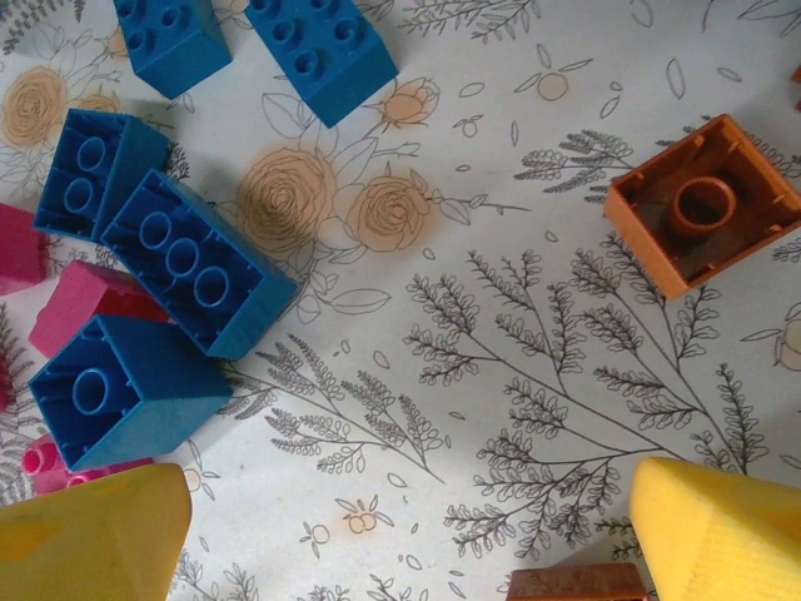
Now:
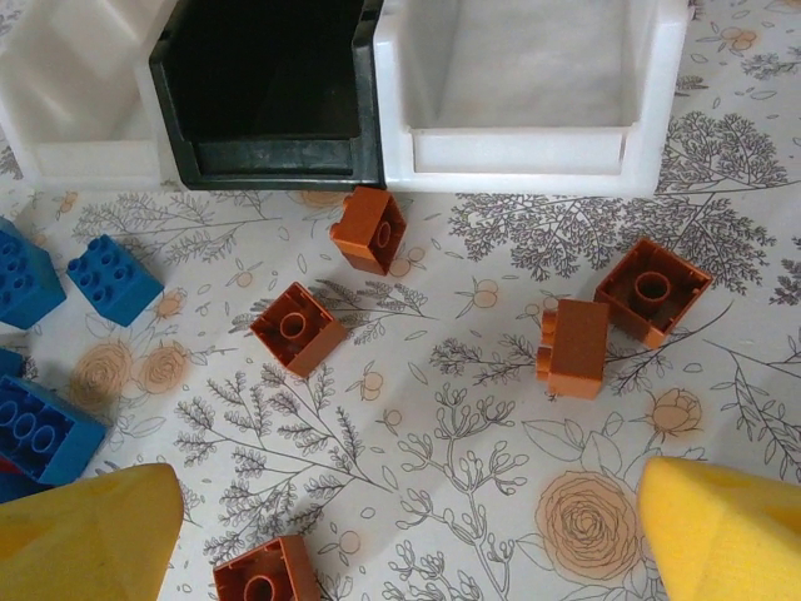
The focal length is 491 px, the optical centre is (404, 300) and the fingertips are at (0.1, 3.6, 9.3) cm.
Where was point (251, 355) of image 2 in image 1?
[556, 227]
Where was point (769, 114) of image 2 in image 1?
out of view
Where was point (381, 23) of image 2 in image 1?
out of view
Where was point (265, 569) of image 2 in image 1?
out of view
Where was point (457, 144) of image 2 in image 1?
out of view
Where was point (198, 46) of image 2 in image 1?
out of view
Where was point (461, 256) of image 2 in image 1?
out of view
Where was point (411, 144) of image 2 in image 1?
out of view
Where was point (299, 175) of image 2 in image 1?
out of view
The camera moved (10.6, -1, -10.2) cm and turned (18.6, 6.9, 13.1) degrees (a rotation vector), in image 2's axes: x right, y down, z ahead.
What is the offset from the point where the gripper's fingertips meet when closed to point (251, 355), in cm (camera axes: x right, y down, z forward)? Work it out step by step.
Same point in image 1: (556, 227)
Lens distortion: small
Corrected for the turn = (556, 227) rotated by (-18.6, -6.9, -13.1) degrees = (491, 361)
Parallax in x = 491 − 251 = 240 px
Pixels from centre = 491 − 404 = 87 px
Depth = (focal length × move right − pixels from centre × move ahead) ÷ parallax = (491 × 10.6 − 87 × (-10.2)) ÷ 240 = (5204.6 − (-887.4)) ÷ 240 = 6092 ÷ 240 = 25.4 cm
Right of the camera = (x − centre x) × depth ÷ focal length = (251 − 404) × 25.4 ÷ 491 = -7.9 cm
Down from the camera = (y − centre y) × depth ÷ focal length = (355 − 300) × 25.4 ÷ 491 = 2.8 cm
Offset = (right, down, depth) − fingertips = (-7.9, 2.8, 25.4) − (0.1, 3.6, 9.3) = (-8.0, -0.8, 16.1) cm
Between the fingers? no
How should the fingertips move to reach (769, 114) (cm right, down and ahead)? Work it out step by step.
Same point in image 1: out of view, so can't triangulate
Depth by eye ≈ 23.6 cm
Right of the camera ≈ 17.8 cm
Down from the camera ≈ -9.1 cm
Offset = (right, down, depth) − fingertips = (17.8, -9.1, 23.6) − (0.1, 3.6, 9.3) = (17.7, -12.7, 14.3) cm
Between the fingers? no
